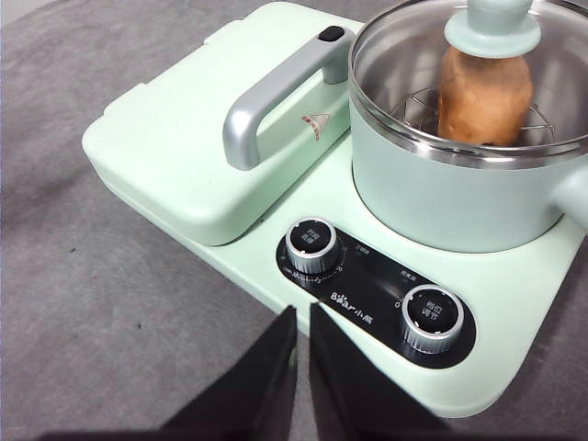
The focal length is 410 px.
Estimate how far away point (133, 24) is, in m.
0.626
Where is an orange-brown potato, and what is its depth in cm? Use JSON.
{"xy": [484, 92], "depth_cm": 24.2}
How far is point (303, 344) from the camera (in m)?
0.296
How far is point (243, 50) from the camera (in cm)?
37.8
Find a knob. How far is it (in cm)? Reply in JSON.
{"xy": [432, 310], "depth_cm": 22.9}
